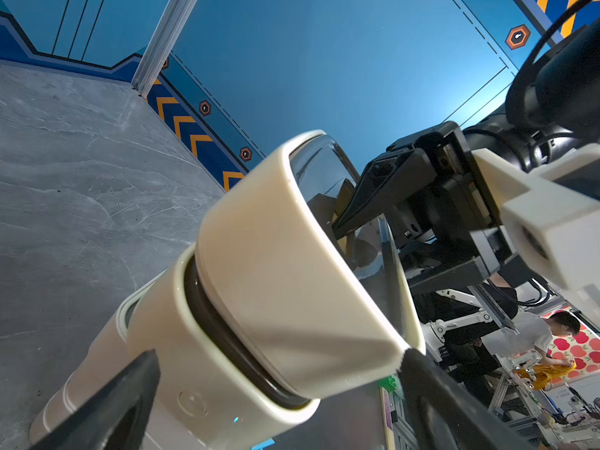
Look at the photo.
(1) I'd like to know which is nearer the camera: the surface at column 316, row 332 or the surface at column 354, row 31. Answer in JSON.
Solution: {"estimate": "surface at column 316, row 332"}
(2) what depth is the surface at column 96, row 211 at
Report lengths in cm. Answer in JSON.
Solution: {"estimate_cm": 43.5}
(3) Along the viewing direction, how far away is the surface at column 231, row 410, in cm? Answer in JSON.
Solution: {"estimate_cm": 12.5}
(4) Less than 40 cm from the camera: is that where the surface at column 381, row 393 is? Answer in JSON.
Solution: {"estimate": false}
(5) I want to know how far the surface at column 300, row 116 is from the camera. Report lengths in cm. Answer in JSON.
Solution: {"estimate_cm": 74.6}
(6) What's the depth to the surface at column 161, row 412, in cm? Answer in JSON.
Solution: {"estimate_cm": 14.1}
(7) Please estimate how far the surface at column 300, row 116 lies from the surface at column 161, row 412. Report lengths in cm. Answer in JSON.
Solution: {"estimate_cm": 73.2}
